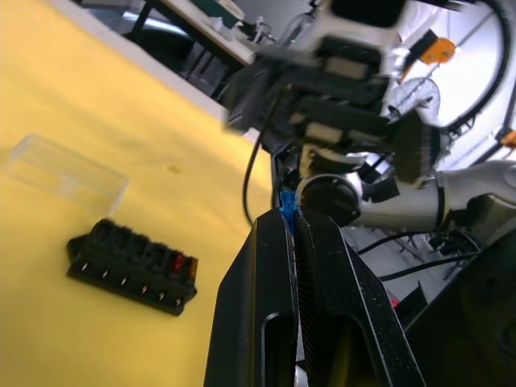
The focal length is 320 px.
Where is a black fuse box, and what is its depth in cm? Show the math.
Position in the image: (114, 258)
Edge pixels: (70, 241), (194, 287)
Apparent size = √((194 − 70)² + (287 − 241)²) = 132 px
Physical size ≈ 10.0 cm
Depth = focal length × physical size ÷ apparent size = 320 × 10.0 ÷ 132 = 24.2 cm
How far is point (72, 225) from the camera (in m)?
0.260
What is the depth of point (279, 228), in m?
0.077
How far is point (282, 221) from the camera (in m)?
0.081
